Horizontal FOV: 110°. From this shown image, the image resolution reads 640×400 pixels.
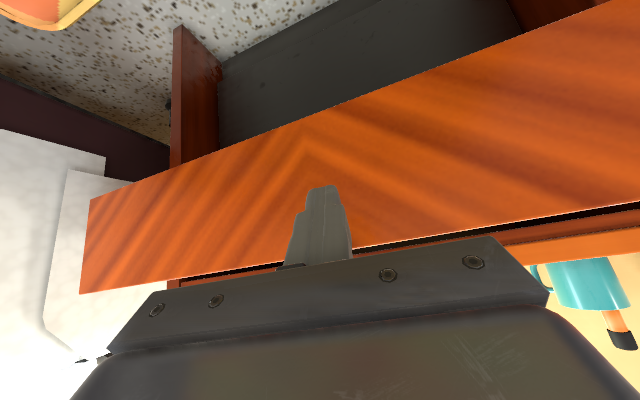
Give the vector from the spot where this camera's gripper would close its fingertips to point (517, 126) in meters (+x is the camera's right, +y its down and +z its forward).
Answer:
(0.135, -0.051, 0.001)

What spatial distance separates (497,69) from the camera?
169mm

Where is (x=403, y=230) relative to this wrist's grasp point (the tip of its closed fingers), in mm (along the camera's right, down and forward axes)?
(60, 24, 14)

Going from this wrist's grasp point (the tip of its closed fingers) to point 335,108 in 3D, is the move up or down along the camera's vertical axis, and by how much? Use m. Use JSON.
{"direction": "up", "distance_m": 0.086}

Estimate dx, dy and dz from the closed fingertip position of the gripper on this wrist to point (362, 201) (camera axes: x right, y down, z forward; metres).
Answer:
(0.032, 0.002, 0.030)

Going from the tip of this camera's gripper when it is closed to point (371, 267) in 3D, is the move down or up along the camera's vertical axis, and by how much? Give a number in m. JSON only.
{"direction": "down", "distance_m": 0.019}

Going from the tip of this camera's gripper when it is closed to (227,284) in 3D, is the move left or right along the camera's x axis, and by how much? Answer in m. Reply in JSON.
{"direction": "left", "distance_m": 0.033}

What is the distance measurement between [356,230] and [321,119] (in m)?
0.111

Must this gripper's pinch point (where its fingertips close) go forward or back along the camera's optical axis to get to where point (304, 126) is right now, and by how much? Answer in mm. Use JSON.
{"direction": "forward", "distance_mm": 65}

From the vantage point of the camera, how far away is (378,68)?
0.496m

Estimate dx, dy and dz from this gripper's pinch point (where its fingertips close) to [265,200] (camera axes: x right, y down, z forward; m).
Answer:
(-0.057, 0.001, 0.064)

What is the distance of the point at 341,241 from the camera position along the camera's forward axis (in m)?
0.095

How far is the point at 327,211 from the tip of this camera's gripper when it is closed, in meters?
0.038

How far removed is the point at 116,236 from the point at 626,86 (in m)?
0.496

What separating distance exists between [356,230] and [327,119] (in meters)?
0.108

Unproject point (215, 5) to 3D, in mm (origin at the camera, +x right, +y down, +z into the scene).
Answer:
(-269, -502, 578)

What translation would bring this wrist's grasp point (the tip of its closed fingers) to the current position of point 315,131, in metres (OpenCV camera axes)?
(-0.008, -0.065, 0.059)

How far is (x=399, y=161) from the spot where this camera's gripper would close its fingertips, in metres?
0.072

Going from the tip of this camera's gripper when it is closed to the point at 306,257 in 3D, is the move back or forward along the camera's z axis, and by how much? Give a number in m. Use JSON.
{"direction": "back", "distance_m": 0.064}

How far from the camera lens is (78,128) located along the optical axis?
0.492 m
